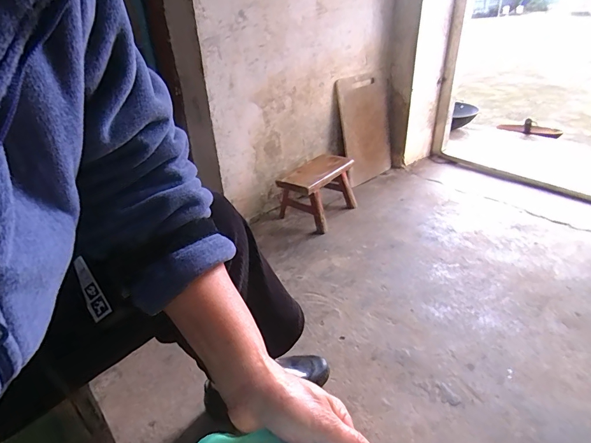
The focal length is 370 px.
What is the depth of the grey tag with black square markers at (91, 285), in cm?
33.5
